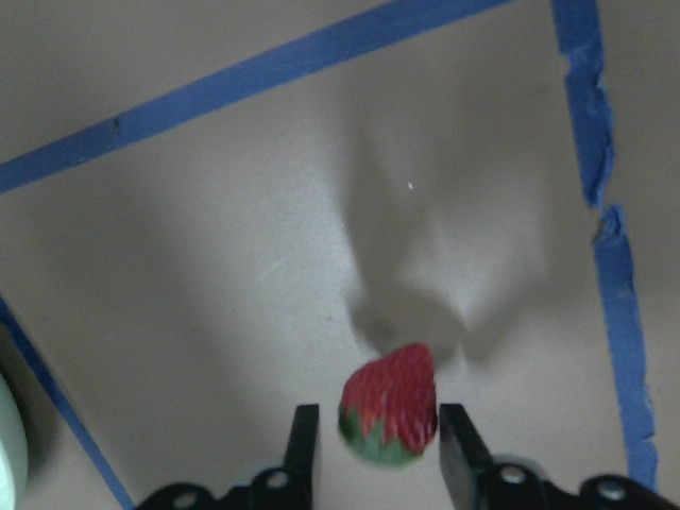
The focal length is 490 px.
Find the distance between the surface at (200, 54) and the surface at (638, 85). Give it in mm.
119 mm
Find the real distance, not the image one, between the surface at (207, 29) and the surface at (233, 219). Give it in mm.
58 mm
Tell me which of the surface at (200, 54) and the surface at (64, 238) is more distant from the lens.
The surface at (64, 238)
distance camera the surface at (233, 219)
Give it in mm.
166 mm
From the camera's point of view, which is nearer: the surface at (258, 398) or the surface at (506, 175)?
The surface at (506, 175)
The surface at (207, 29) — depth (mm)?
142 mm
